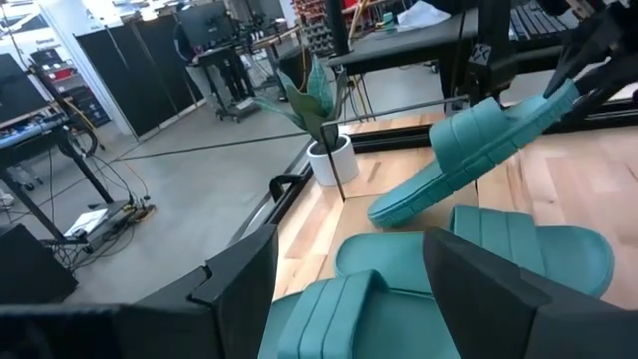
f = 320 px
fingertip-to-wide strap seen at x=304, y=338 distance: 25.7cm
